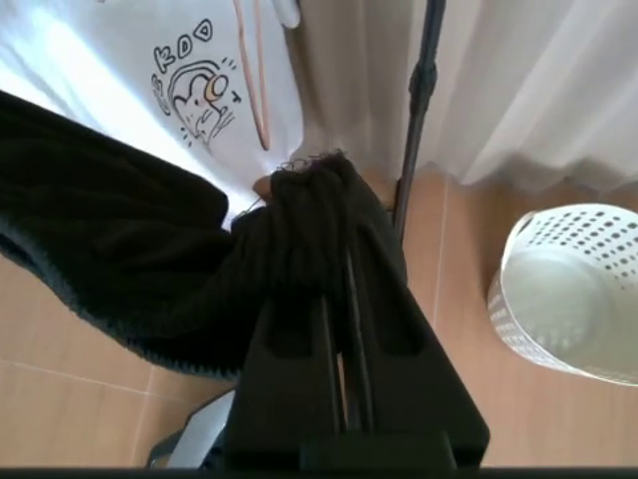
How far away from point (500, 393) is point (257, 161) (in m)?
0.884

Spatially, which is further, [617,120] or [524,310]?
[524,310]

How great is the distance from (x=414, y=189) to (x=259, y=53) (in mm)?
763

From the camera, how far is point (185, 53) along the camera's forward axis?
0.624 metres

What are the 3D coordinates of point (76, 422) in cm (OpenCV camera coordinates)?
(-76.6, 58.0, 132.7)

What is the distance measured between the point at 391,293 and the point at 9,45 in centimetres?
47.2

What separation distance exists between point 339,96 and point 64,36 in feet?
2.111

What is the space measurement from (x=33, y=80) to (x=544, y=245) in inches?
48.31

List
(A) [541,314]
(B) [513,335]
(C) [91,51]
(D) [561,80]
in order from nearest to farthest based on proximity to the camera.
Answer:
(C) [91,51] < (D) [561,80] < (B) [513,335] < (A) [541,314]

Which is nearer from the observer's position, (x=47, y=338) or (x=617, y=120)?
(x=617, y=120)

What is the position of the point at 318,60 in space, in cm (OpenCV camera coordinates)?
(0.0, -34.5, 84.1)

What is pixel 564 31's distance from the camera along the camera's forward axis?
0.708 meters

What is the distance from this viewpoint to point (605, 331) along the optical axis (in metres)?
1.180

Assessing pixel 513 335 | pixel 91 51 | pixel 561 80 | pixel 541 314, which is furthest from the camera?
pixel 541 314

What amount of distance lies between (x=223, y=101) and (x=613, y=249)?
100.0cm

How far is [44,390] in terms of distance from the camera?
1.371 m

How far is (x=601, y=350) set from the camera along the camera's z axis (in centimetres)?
115.8

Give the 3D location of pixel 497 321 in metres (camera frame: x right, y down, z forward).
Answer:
(0.452, 0.207, 1.117)

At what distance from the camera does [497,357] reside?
1214 mm

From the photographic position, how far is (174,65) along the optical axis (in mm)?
624

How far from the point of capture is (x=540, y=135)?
1.068 meters

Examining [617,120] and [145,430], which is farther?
[145,430]

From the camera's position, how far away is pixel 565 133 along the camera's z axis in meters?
0.998
